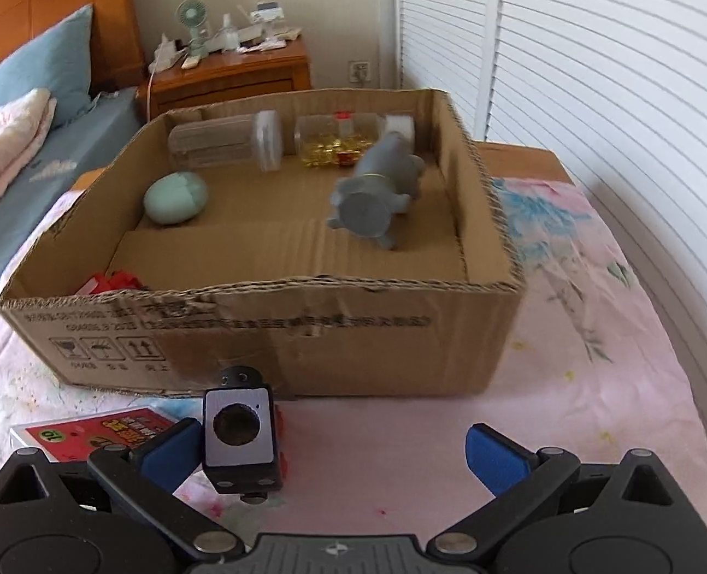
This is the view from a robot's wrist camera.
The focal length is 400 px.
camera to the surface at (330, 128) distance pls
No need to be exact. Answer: Around 32 centimeters
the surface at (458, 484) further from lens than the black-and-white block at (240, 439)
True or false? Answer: True
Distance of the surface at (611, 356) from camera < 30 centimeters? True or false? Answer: True
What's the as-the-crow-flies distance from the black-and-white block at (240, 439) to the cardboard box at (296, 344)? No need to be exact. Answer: Around 5 centimeters
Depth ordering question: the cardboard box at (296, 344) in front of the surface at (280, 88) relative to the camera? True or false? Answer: True
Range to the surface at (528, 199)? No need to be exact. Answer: Around 32 centimeters
